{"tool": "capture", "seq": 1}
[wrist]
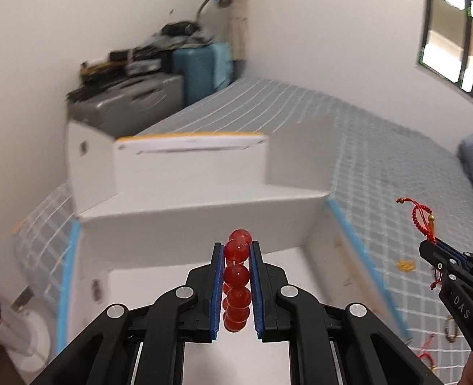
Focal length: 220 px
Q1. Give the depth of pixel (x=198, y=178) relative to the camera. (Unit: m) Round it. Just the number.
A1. 0.48

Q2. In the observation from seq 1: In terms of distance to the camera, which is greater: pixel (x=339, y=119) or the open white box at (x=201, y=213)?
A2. pixel (x=339, y=119)

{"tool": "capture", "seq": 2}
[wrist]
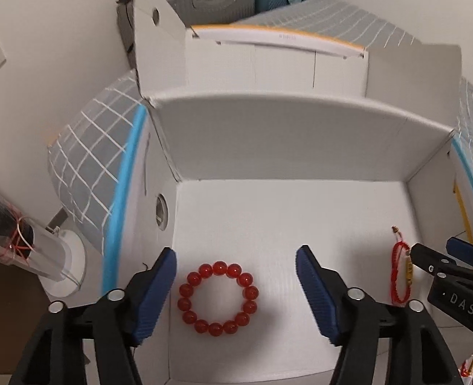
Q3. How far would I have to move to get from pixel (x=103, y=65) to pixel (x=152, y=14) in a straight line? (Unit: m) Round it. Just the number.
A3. 0.66

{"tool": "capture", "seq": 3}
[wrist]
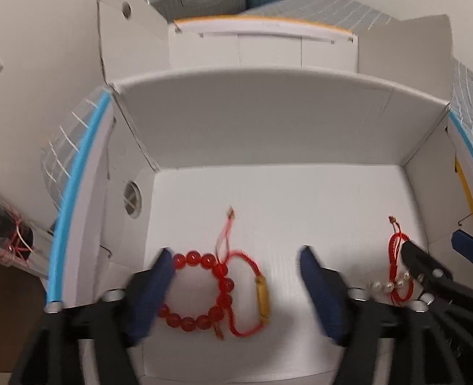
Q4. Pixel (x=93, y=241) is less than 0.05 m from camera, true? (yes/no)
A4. No

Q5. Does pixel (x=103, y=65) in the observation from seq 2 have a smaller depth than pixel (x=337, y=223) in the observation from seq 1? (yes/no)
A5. No

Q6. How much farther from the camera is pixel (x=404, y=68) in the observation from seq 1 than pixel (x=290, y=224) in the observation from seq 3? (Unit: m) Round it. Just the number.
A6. 0.58

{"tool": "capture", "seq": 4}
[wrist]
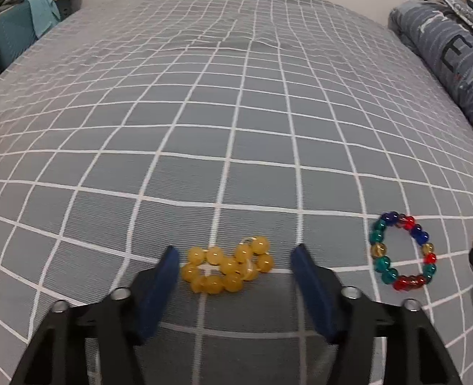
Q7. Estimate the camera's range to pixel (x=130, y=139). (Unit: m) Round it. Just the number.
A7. 0.16

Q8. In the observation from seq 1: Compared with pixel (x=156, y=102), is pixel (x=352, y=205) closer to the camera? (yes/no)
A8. Yes

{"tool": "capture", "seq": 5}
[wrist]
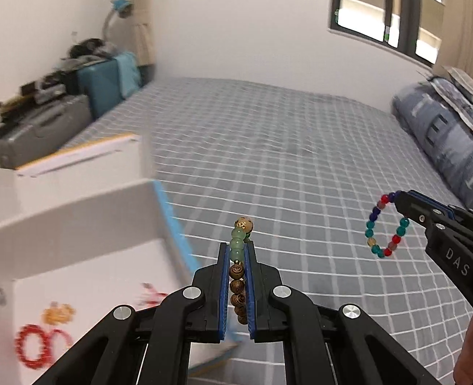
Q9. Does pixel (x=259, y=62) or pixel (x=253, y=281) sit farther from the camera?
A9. pixel (x=259, y=62)

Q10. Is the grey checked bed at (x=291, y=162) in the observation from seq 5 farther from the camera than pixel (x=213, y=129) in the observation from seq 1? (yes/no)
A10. No

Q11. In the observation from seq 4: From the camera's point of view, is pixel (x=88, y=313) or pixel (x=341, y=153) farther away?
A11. pixel (x=341, y=153)

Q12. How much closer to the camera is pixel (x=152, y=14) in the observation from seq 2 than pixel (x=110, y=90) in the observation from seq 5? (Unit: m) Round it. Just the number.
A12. 0.72

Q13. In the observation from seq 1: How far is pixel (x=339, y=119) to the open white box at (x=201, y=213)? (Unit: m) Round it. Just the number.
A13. 0.92

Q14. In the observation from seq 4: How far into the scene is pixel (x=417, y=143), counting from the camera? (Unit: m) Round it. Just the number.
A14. 0.21

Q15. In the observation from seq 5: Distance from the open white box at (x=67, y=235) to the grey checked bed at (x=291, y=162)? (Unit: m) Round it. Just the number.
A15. 0.56

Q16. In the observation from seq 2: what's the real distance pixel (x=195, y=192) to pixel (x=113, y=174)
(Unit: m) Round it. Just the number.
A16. 0.12

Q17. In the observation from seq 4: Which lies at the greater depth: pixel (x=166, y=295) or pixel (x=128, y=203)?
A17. pixel (x=128, y=203)

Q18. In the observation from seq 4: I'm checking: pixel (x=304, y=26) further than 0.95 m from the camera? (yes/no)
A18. No

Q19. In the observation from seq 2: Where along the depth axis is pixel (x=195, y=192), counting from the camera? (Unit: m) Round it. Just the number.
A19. 0.25

